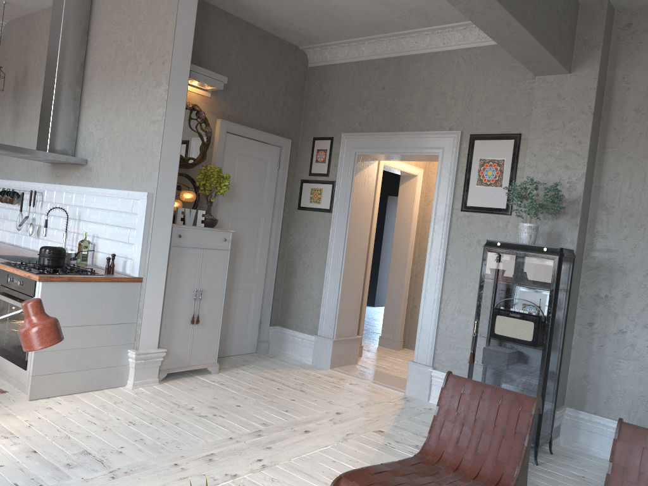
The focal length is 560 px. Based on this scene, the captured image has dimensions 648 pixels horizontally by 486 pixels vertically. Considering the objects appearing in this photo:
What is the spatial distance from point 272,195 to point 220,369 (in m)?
1.85

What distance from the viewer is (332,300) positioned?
5.69 m

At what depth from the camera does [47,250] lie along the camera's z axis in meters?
3.96

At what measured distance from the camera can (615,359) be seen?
406cm

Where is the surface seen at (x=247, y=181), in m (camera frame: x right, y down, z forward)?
(-1.00, -0.62, 5.60)

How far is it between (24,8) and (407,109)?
4.12 meters

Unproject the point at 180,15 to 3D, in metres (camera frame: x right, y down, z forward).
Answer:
(-1.29, -1.76, 4.33)

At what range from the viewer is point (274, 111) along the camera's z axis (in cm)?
581

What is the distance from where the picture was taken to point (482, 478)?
8.68 ft

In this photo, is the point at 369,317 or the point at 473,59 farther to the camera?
the point at 369,317

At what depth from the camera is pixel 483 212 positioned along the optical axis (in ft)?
15.6

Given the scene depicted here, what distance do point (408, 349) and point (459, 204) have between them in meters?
2.86

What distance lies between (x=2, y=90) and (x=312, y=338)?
4.05 meters

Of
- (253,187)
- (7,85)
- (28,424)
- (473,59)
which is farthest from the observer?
(7,85)

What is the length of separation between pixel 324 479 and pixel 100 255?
2.77m

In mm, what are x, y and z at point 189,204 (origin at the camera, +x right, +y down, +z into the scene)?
(-1447, -349, 5112)

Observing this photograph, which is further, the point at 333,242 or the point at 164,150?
the point at 333,242

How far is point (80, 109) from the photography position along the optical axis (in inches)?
202

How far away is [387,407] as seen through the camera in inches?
182

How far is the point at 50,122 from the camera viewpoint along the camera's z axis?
4960mm

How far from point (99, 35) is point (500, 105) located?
3.59 meters

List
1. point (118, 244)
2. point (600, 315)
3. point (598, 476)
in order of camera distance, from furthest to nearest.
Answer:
1. point (118, 244)
2. point (600, 315)
3. point (598, 476)

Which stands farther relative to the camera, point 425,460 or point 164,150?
point 164,150
